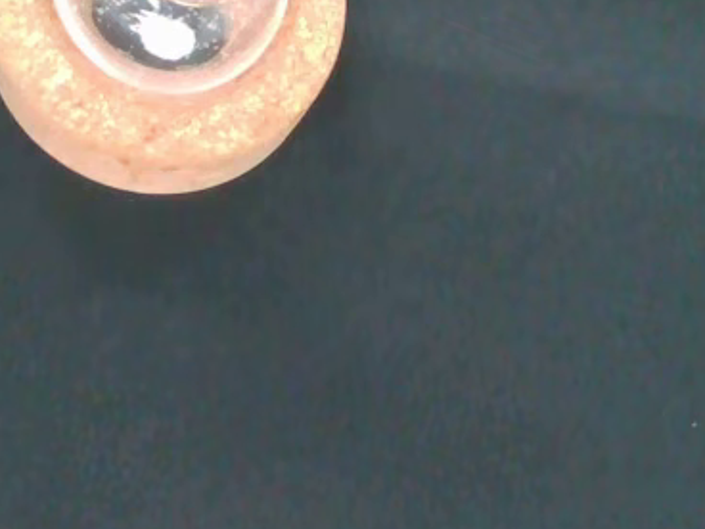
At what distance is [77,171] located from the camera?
0.263m

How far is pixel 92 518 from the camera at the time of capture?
25.2 cm

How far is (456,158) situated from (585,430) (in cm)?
7.3

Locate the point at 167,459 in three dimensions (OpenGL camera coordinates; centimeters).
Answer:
(-4.1, -4.3, -25.8)

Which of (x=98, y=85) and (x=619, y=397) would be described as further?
(x=619, y=397)

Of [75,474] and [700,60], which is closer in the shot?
[75,474]

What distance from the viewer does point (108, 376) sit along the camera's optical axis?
0.846ft

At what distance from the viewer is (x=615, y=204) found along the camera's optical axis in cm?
29.9

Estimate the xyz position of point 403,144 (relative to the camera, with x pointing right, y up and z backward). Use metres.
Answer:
(0.012, 0.029, -0.287)

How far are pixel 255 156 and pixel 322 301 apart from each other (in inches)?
1.52

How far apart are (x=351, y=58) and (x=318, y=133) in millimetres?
21

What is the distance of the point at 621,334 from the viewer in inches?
11.52

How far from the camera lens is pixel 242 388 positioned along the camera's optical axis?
10.45 inches

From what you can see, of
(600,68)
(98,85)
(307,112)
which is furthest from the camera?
(600,68)

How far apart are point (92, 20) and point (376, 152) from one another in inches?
3.11

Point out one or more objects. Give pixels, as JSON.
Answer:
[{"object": "cork ring", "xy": [75, 98]}]

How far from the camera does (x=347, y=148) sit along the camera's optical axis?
28.2cm

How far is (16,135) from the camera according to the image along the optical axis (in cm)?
26.2
